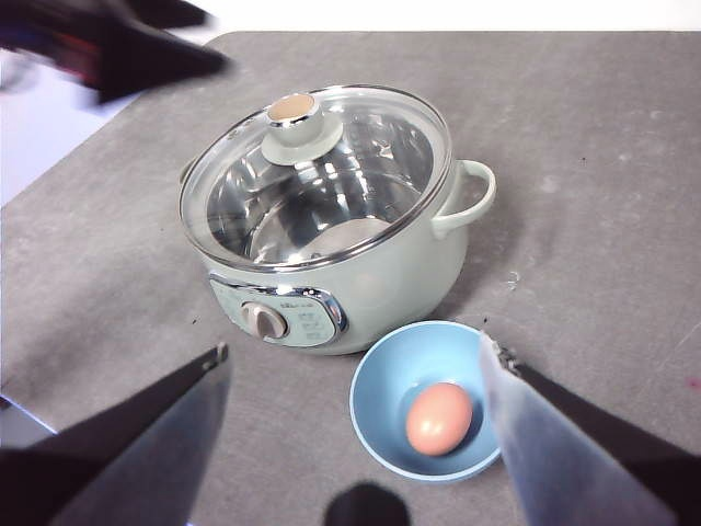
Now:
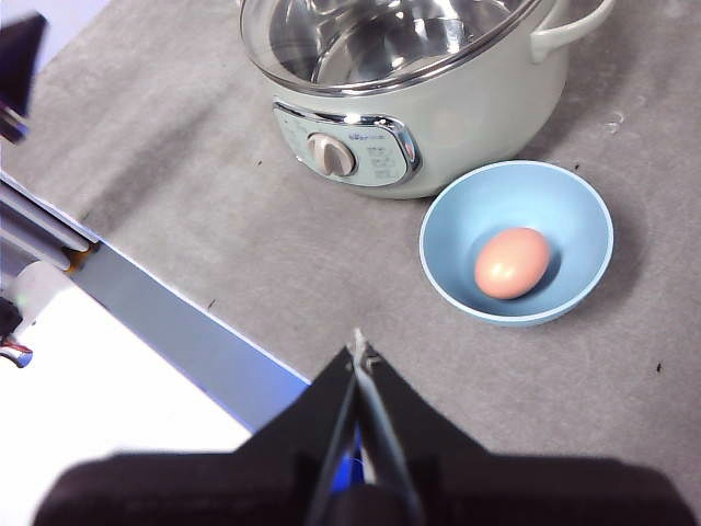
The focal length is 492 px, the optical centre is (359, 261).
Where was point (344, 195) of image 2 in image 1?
[277, 352]
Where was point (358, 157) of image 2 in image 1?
[290, 321]
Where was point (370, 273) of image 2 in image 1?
[305, 432]
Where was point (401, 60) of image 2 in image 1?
[326, 225]
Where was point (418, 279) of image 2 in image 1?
[352, 436]
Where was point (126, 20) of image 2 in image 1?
[66, 185]
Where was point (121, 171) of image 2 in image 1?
[47, 334]
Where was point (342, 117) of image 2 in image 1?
[273, 289]
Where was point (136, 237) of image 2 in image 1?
[59, 404]
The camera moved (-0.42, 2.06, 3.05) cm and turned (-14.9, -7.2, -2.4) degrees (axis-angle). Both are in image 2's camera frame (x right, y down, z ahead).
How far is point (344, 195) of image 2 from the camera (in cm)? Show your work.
Same point in image 1: (277, 352)
Lens distortion: small
Corrected for the turn = (277, 352) rotated by (14.9, 7.2, 2.4) degrees = (340, 220)
Shift in y = 220 - 195 = 25 px
Pixels from centre = 220 - 261 = -41 px
Depth = (focal length × move down - pixels from centre × move ahead) / shift = (492 × 2.06 - (-41) × 3.05) / 25 = (1013.52 - (-125.05)) / 25 = 1138.57 / 25 = 45.5 cm
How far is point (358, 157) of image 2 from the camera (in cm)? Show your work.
Same point in image 1: (290, 321)
Lens distortion: small
Corrected for the turn = (290, 321) rotated by (14.9, 7.2, 2.4) degrees = (353, 191)
Shift in y = 191 - 157 = 34 px
Pixels from centre = 191 - 261 = -70 px
Depth = (focal length × move down - pixels from centre × move ahead) / shift = (492 × 2.06 - (-70) × 3.05) / 34 = (1013.52 - (-213.5)) / 34 = 1227.02 / 34 = 36.1 cm
